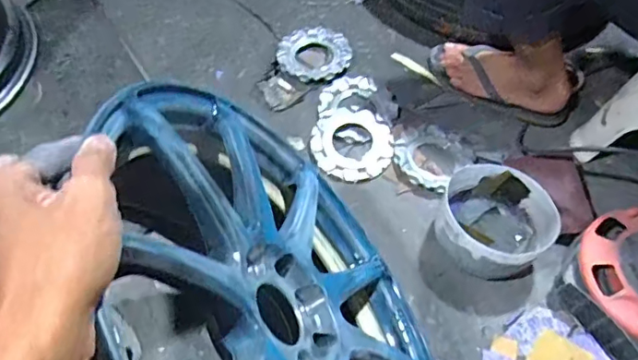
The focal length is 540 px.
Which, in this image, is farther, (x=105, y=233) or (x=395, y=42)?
(x=395, y=42)

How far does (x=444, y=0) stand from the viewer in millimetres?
957

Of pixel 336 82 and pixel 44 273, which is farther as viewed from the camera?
pixel 336 82

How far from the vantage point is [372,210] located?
32.80 inches

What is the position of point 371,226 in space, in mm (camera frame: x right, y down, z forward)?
(80, 71, 822)

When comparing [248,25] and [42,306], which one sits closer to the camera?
[42,306]

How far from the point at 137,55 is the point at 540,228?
2.432ft

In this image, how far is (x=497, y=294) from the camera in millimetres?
799

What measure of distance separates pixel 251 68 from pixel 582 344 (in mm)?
687

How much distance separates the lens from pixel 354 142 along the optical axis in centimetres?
89.7

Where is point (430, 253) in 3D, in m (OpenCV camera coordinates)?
(0.166, 0.109, 0.802)

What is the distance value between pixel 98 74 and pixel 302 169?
1.673ft

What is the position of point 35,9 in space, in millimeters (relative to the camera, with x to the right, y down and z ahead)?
(-527, -316, 998)

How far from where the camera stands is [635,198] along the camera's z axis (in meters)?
0.87

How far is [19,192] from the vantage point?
262mm

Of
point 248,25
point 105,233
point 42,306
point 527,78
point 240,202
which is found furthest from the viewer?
point 248,25

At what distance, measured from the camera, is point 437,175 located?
0.86 m

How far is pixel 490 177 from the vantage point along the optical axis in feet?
2.65

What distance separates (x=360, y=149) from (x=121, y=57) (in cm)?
46.3

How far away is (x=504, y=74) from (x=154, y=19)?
653 millimetres

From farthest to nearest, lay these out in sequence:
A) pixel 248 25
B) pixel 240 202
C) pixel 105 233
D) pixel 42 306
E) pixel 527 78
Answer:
pixel 248 25 → pixel 527 78 → pixel 240 202 → pixel 105 233 → pixel 42 306

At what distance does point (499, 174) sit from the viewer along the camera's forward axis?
0.80 metres

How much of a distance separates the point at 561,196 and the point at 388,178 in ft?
0.86
